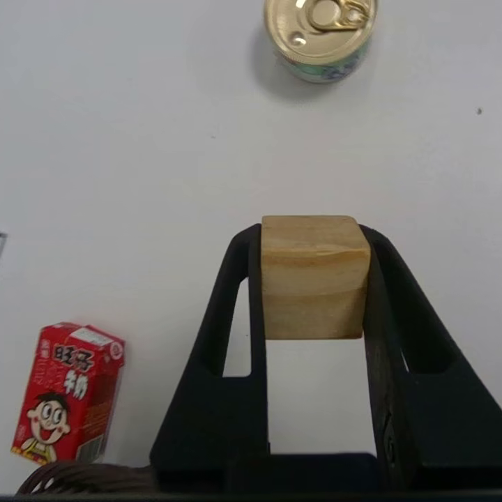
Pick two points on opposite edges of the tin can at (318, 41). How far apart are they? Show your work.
Physical span ≈ 5.4 cm
Edge pixels: (272, 41), (368, 41)
Apparent span = 368 − 272 = 96 px
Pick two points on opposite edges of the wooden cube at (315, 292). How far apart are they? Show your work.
Physical span ≈ 3.1 cm
Edge pixels: (315, 216), (315, 339)
Apparent span = 339 − 216 = 123 px
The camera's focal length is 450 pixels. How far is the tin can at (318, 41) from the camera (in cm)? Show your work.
Depth = focal length × physical span / apparent span = 450 × 5.4 / 96 = 25.3 cm
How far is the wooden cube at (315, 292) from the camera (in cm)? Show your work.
Depth = focal length × physical span / apparent span = 450 × 3.1 / 123 = 11.3 cm
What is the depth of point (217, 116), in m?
0.306
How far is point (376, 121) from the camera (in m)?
0.284
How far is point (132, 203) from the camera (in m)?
0.317
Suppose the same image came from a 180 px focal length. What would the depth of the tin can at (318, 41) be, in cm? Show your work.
Depth = focal length × physical span / apparent span = 180 × 5.4 / 96 = 10.1 cm
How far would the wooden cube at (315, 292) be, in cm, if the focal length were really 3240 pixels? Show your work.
Depth = focal length × physical span / apparent span = 3240 × 3.1 / 123 = 81.7 cm
